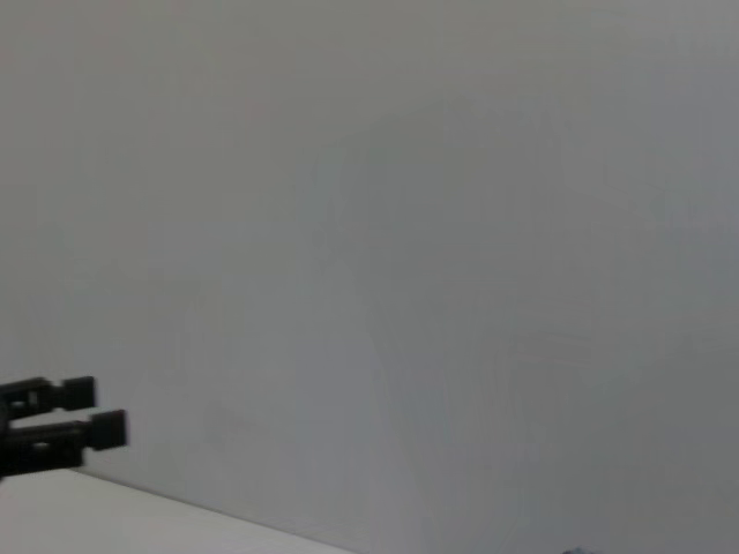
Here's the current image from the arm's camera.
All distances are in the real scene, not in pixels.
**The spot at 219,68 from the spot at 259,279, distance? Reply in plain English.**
Roughly 14.9 centimeters in a straight line.

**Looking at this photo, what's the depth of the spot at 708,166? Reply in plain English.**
Its depth is about 32.2 centimeters.

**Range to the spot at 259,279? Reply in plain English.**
It's 51.4 centimeters away.

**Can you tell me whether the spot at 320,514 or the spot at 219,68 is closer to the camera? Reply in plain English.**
It's the spot at 219,68.

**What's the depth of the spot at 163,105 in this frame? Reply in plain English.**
51.3 centimeters, roughly.

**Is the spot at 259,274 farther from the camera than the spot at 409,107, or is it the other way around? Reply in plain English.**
The spot at 259,274 is the more distant one.

